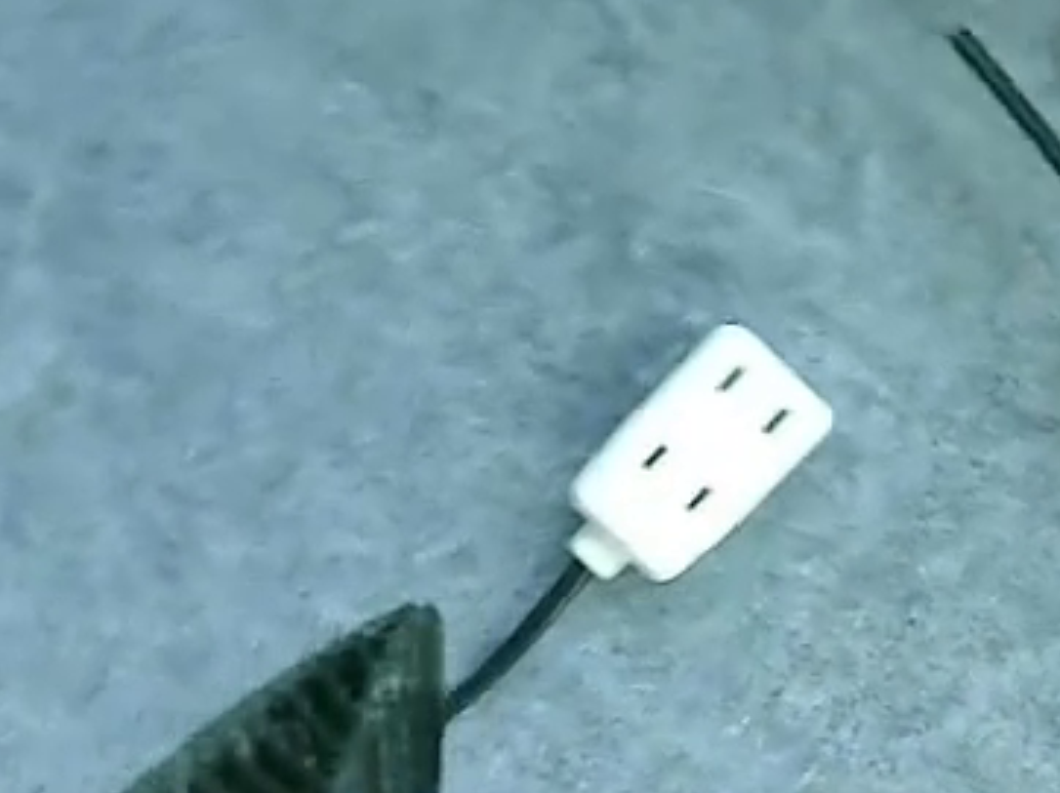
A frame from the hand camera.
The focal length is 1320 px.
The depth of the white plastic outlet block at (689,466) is 10.5 in.
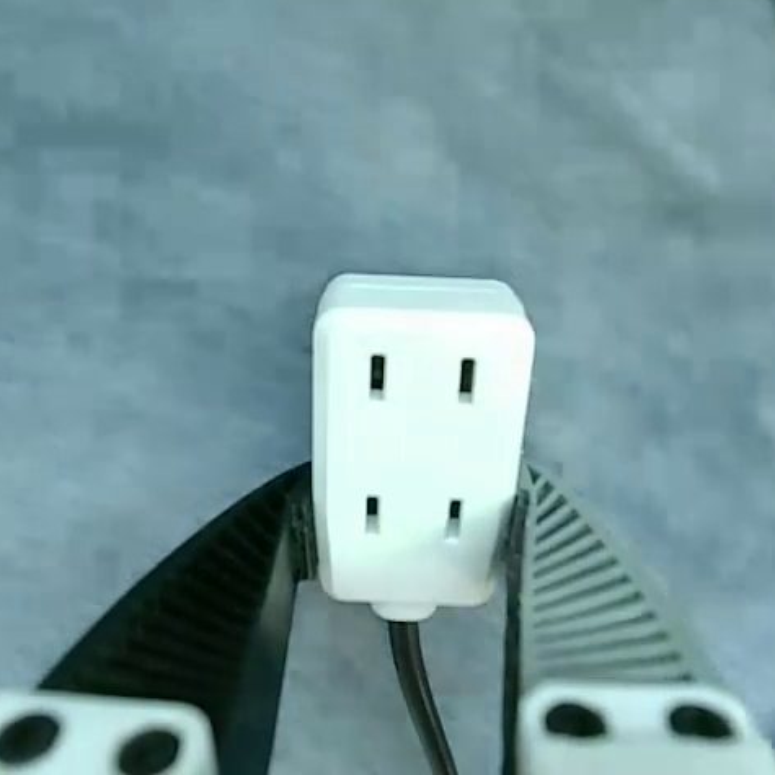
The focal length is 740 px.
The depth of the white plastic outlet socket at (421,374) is 4.2 in.
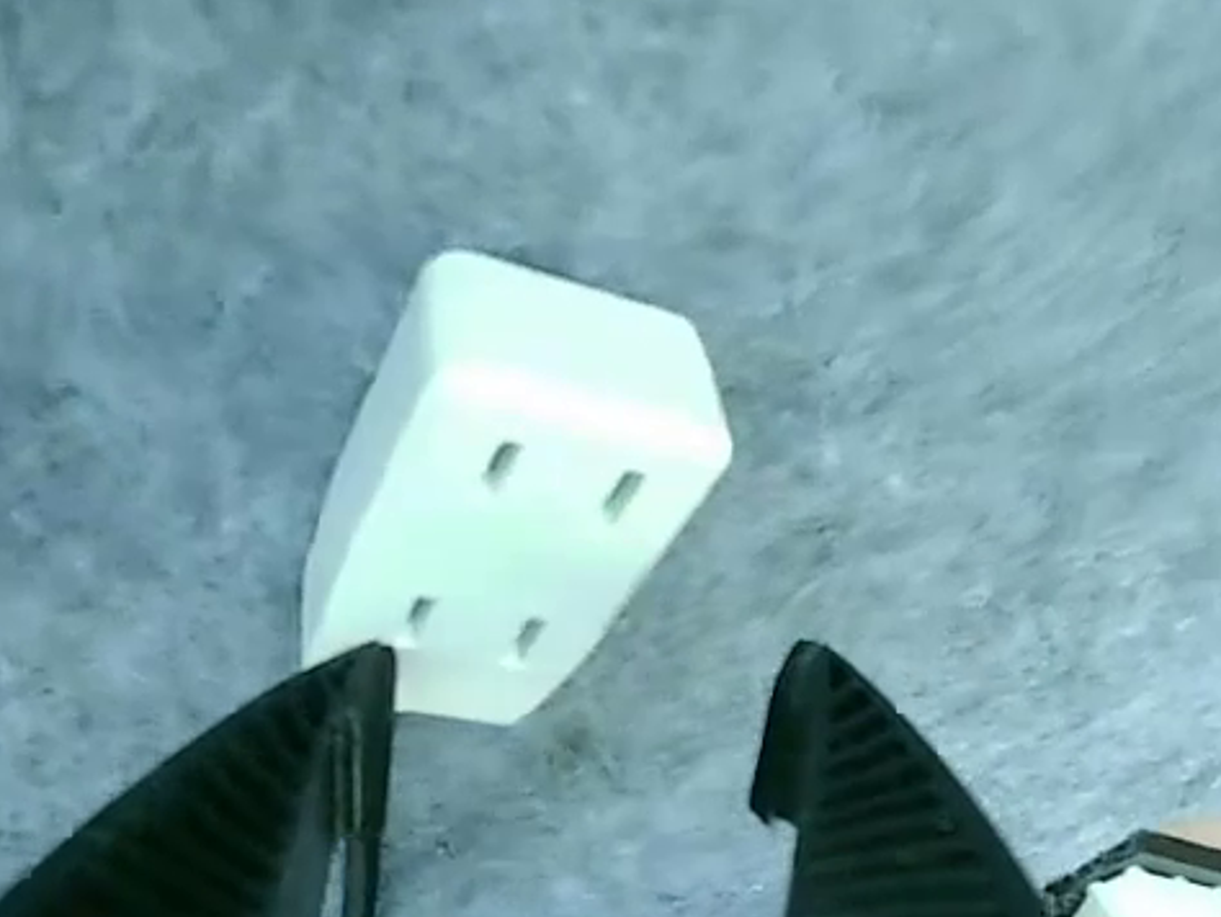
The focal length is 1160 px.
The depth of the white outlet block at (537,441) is 4.1 in.
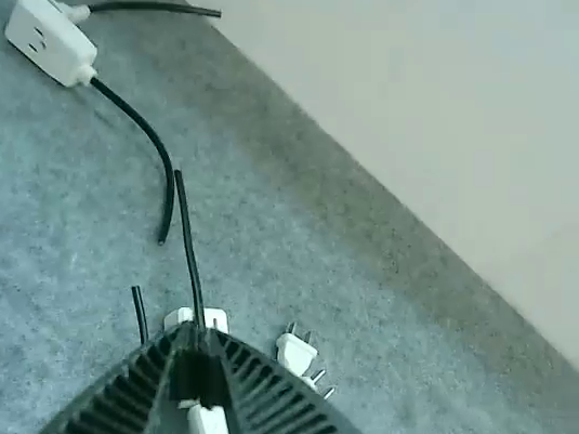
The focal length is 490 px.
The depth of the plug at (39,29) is 10.9 in.
